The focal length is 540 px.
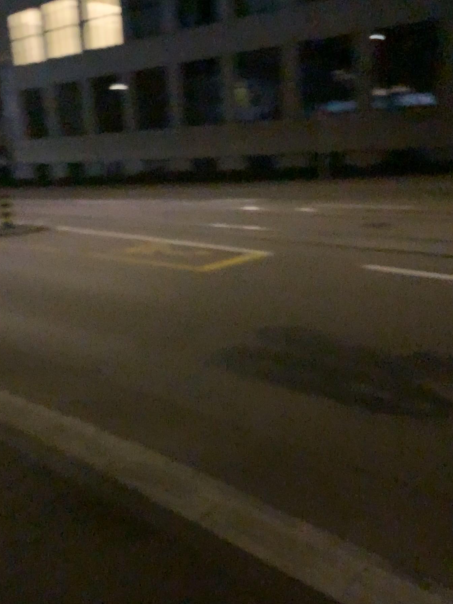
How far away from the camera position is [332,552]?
220 centimetres

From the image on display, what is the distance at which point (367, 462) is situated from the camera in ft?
9.52

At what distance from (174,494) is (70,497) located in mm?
493

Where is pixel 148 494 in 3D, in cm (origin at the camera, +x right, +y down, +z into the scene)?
(-37, 92, 260)

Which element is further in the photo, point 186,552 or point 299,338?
point 299,338

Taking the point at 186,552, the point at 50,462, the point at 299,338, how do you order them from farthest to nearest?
the point at 299,338, the point at 50,462, the point at 186,552

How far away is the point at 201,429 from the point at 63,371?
151 cm

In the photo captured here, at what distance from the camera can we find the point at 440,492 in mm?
2722

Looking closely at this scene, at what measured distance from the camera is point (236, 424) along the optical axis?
3.43 meters

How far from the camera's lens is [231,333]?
4802 mm

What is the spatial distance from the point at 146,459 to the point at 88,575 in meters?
0.87

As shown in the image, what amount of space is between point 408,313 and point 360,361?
99 centimetres

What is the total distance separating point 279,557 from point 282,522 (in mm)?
239

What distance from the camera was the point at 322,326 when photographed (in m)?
4.71

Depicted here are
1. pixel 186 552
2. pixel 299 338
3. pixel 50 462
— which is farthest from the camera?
pixel 299 338

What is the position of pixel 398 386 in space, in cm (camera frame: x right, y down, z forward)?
(116, 57, 365)

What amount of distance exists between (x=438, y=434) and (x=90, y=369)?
2.68 m

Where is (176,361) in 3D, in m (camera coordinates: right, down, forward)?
(-0.42, 0.50, 4.51)

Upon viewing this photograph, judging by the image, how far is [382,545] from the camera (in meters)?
2.31

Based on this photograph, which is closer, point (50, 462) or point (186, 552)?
point (186, 552)

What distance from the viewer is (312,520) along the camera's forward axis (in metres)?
2.53

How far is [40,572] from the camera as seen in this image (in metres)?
2.11
